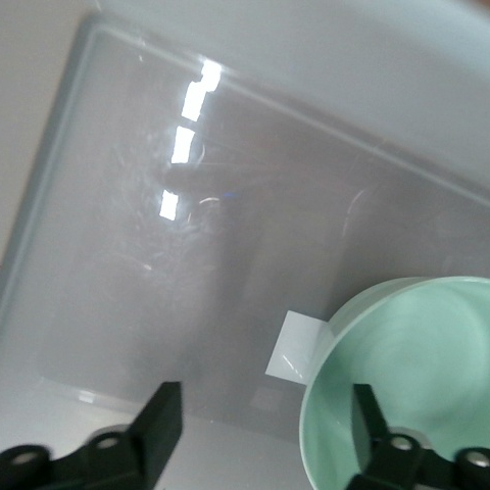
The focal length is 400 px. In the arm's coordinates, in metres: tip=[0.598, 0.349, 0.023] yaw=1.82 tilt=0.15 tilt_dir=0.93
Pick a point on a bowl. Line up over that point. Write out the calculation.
Bowl: at (473, 368)
Spot straight below the gripper: (264, 362)
Gap right in the image ≈ 0.110 m
Gap up in the image ≈ -0.013 m
Image right, in the arm's axes = (cos(yaw), sin(yaw)) = (cos(1.82), sin(1.82)) = (-0.247, 0.969)
Image up, in the arm's axes = (-sin(yaw), cos(yaw)) = (-0.969, -0.247)
Move = gap right · image right + gap up · image up = 0.110 · (-0.247, 0.969) + (-0.013) · (-0.969, -0.247) = (-0.015, 0.110) m
New position = tip + move = (0.598, 0.349) + (-0.015, 0.110) = (0.583, 0.459) m
Distance to move = √((-0.015)² + 0.110²) = 0.111 m
Lined up already (within 0.02 m)? 0.111 ≥ 0.02, so no
